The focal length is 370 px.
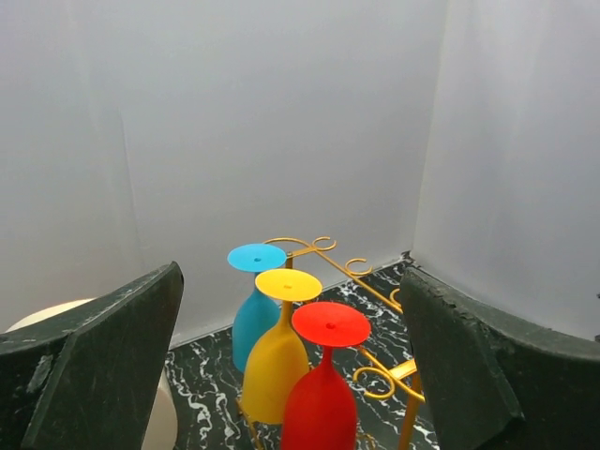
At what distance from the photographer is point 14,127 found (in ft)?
1.835

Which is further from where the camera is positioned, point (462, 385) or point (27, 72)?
point (27, 72)

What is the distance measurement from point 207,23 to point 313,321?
1.862 ft

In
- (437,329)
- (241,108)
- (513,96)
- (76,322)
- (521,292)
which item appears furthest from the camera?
(521,292)

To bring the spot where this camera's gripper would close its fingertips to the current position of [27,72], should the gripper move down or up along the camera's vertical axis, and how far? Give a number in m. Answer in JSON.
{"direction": "up", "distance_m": 0.251}

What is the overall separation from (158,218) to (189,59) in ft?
1.001

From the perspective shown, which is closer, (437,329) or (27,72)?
(437,329)

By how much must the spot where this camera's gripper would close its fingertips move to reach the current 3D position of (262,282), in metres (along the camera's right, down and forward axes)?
(-0.032, 0.043, 0.262)

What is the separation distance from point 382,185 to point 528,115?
37.0 centimetres

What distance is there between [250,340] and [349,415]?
16.6 cm

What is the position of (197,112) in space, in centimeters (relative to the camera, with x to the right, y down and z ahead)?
(-18.2, -21.8, 69.7)

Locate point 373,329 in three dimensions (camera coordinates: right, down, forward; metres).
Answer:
(0.185, 0.233, 0.841)

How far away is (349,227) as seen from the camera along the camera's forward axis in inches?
39.42

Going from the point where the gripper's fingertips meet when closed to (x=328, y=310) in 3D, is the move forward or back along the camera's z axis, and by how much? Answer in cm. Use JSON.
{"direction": "forward", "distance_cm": 22.4}

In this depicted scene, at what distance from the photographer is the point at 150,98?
647 mm

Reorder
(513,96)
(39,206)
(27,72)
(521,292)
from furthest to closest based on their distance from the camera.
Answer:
(521,292)
(513,96)
(39,206)
(27,72)

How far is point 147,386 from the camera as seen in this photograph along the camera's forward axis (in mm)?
116

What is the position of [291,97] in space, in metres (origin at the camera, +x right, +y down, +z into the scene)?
(-0.004, -0.279, 0.784)

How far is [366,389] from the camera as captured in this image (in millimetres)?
692

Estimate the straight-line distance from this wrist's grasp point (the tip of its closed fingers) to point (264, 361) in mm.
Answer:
301

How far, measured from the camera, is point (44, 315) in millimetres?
508

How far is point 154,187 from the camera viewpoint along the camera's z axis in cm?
70.3

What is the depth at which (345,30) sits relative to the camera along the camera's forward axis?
0.789 m

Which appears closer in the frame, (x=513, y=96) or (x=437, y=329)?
(x=437, y=329)

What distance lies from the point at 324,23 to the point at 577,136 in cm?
54.3

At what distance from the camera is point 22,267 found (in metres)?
0.630

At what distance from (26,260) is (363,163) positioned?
0.752 metres
